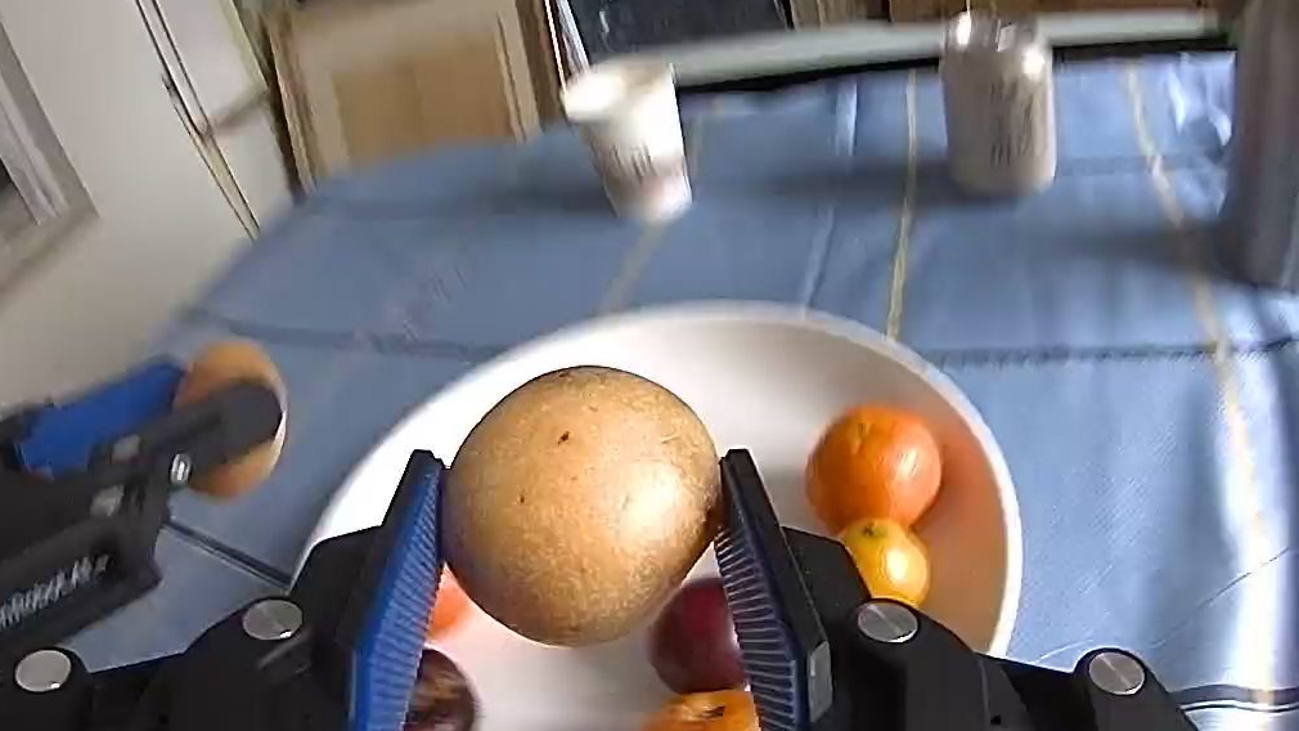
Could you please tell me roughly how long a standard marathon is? A standard marathon is about 42.2 kilometres long.
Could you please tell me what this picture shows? A gripper is holding a round tan item over a white bowl containing several colourful fruits, on a table with a blue covering.
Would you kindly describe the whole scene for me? A black and blue gripper holds a round tan item above a white bowl with orange, yellow and dark red fruits in it. The bowl sits on a table with a blue covering, where a light-coloured cup and a can-like container stand further back. Another gripper is at the left, holding a tan or orange object, and there are wooden panels in the background.
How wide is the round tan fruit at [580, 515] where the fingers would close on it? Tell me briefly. Close to 4 centimetres.
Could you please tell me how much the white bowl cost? Sorry, the photo can't show that.
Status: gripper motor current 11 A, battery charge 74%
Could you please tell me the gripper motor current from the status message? The gripper motor current is 11 A.
